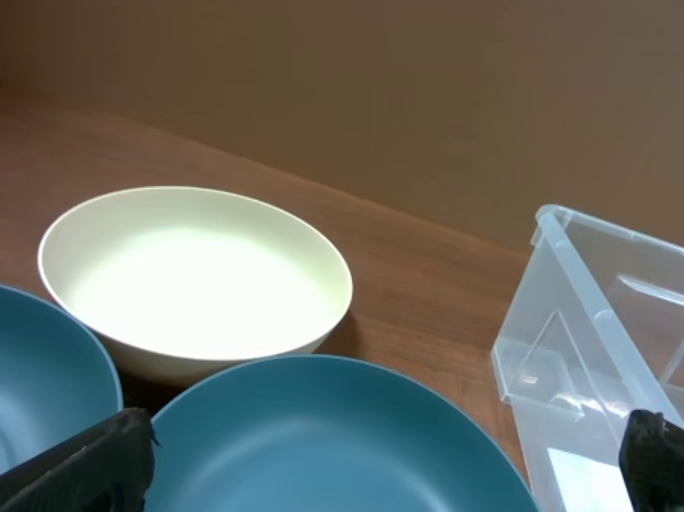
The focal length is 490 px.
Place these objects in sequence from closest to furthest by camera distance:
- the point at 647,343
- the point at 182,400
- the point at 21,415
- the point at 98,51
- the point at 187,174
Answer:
the point at 182,400 → the point at 21,415 → the point at 647,343 → the point at 187,174 → the point at 98,51

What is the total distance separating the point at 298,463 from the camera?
27.9 cm

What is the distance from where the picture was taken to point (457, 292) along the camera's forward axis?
49.5cm

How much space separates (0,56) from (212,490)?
2.056 ft

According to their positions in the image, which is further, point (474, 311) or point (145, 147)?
point (145, 147)

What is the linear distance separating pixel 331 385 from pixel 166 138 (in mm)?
443

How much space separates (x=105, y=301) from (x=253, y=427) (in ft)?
0.51

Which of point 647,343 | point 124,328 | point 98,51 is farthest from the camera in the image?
point 98,51

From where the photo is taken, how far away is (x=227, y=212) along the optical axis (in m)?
0.43

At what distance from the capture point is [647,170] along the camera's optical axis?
1.760 feet

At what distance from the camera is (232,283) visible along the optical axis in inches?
16.21

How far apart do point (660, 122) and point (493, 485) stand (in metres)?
0.46

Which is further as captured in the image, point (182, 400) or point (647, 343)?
point (647, 343)

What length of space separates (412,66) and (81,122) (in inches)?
15.13

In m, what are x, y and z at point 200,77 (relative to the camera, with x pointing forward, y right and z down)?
(0.595, -0.165, -0.211)

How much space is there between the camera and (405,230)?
0.58 m

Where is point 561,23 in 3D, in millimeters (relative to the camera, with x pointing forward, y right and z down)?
(483, 227, -241)

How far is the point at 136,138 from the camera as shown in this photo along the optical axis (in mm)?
594

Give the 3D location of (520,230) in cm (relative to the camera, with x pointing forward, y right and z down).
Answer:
(60.8, 23.0, -3.3)

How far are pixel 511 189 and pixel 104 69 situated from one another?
51.3cm

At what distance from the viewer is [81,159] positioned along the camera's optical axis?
51.7 centimetres

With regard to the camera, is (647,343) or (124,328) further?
(647,343)

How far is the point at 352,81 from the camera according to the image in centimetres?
56.0
